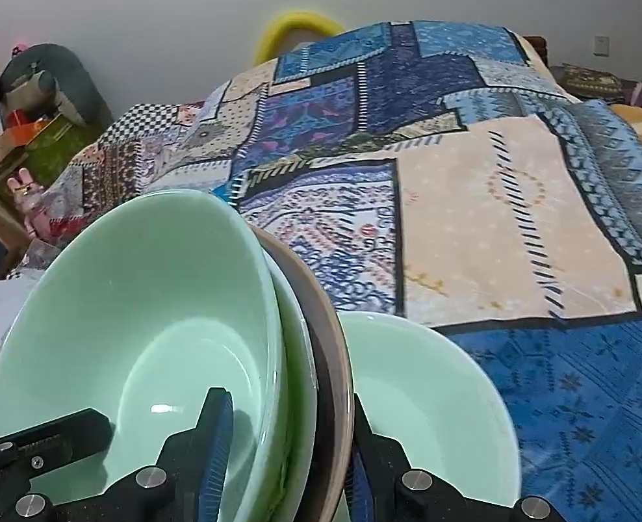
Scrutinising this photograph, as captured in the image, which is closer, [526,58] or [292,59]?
[526,58]

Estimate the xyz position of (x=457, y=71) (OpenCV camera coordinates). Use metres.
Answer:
(0.213, -0.292, 0.544)

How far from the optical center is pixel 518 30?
126.5 cm

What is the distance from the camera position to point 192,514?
0.205 ft

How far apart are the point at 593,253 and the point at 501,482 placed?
184 millimetres

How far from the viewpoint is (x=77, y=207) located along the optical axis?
930 millimetres

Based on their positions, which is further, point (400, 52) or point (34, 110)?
point (34, 110)

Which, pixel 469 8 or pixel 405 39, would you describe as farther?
pixel 469 8

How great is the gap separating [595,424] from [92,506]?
22.7 cm

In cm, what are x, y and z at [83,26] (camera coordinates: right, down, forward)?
(-95.9, -104.5, 128.0)

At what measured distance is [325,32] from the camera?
1.354 m

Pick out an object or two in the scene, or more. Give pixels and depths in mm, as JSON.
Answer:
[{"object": "green bowl", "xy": [160, 330], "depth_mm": 152}, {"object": "patchwork bedspread", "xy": [517, 187], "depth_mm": 315}, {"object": "brown-rimmed plate", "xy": [329, 350], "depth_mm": 101}]

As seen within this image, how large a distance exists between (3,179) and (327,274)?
167.6cm

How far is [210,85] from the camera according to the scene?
1.539 metres

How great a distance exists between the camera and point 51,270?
13.9 centimetres

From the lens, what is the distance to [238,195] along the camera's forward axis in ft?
1.426

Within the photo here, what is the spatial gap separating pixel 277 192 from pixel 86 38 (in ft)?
5.261

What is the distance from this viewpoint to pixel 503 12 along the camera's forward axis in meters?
1.221
